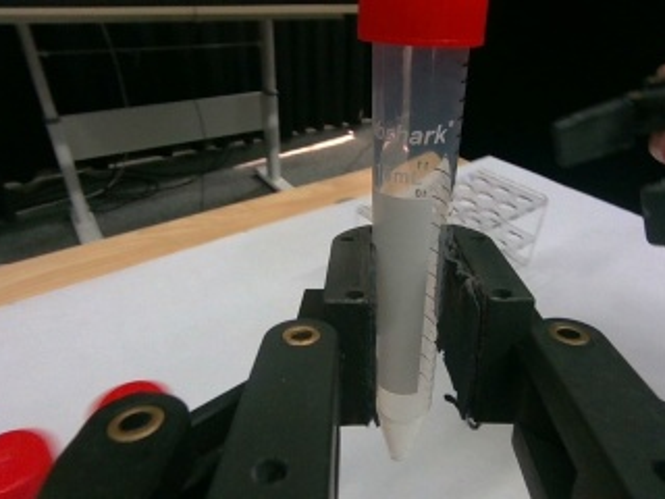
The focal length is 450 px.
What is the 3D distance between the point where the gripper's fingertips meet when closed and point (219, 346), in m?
0.248

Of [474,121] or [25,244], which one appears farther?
[25,244]

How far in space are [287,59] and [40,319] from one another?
216.0 cm

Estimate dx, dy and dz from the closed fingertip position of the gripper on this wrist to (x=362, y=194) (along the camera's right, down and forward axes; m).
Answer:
(0.022, -0.080, 0.478)

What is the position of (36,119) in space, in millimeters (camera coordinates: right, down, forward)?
(-1165, -514, 1865)

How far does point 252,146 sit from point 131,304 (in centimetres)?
209.4

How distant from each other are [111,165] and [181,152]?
0.318 meters

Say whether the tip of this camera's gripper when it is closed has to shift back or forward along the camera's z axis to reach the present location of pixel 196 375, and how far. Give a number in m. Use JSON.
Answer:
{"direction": "forward", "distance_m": 0.197}

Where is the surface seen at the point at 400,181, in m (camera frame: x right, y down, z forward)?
(0.011, -0.011, 0.074)

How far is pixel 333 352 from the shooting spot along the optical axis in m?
0.064

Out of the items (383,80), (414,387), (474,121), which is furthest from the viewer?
(474,121)

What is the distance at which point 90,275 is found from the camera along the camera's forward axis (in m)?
0.434

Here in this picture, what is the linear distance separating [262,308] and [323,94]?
2.296 m

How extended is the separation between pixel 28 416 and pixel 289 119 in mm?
2286

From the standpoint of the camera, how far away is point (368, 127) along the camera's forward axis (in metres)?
2.707

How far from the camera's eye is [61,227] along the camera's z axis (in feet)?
5.514

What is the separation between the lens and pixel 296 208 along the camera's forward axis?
1.818 ft

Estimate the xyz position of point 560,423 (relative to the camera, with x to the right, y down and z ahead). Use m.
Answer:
(0.030, 0.023, 0.058)

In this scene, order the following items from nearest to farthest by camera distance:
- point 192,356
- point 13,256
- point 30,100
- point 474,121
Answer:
point 192,356 < point 474,121 < point 13,256 < point 30,100

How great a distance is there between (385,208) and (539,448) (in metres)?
0.045

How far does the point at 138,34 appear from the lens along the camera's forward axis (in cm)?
179.8

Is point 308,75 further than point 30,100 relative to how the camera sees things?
Yes

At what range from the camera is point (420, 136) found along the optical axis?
0.071 metres

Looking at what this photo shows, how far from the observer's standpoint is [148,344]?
0.332m

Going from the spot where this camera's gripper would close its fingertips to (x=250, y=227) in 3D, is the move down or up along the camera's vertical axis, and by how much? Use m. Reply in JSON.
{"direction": "up", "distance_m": 0.032}

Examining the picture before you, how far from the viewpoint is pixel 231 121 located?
1.822 meters
